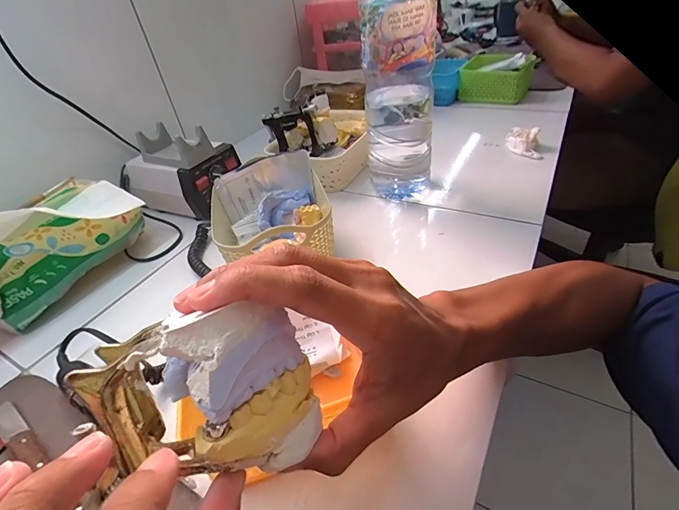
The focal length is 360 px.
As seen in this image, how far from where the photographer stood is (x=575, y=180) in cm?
97.6

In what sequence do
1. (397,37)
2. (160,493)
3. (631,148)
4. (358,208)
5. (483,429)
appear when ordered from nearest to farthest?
(160,493) → (483,429) → (397,37) → (358,208) → (631,148)

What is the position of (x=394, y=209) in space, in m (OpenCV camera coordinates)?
(0.077, -0.064, 0.511)

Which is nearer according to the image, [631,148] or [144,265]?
[144,265]

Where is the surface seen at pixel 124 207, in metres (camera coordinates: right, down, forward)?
(-0.262, -0.058, 0.438)

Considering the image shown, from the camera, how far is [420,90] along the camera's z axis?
1.428ft

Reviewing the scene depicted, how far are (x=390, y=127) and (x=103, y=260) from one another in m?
0.391

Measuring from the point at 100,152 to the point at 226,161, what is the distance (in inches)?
8.02

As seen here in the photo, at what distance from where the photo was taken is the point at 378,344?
16.2cm

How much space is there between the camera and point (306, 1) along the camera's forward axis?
0.806m

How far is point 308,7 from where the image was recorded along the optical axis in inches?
31.75

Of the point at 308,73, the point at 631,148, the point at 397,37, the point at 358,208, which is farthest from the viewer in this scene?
the point at 631,148

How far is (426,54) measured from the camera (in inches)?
15.43

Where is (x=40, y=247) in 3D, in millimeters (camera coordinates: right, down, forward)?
(-319, -8, 384)

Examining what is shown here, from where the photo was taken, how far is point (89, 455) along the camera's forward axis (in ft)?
0.341

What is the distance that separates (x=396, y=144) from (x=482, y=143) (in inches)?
8.44

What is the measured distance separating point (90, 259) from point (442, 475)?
42.6 cm

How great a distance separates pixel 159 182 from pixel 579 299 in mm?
507

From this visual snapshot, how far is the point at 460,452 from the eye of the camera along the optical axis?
24.9 centimetres

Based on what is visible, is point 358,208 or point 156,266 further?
point 358,208

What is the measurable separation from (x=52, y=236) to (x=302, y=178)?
0.285 meters

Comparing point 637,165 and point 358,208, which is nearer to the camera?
point 358,208

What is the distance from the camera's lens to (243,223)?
1.410 ft
